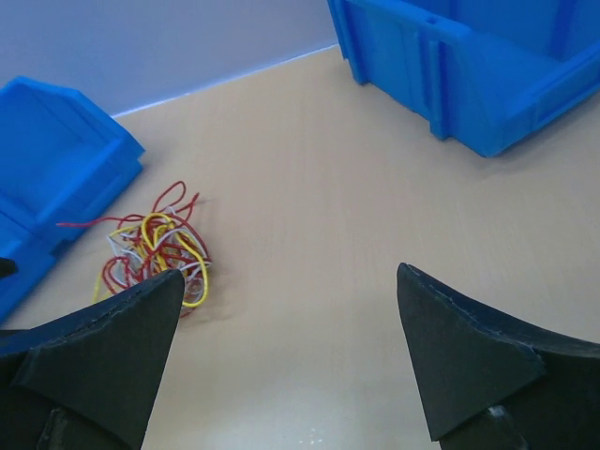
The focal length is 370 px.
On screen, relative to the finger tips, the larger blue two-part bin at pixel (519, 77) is higher.
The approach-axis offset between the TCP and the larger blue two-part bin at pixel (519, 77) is 25 cm.
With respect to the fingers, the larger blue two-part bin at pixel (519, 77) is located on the right.
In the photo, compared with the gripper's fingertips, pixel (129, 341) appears lower.
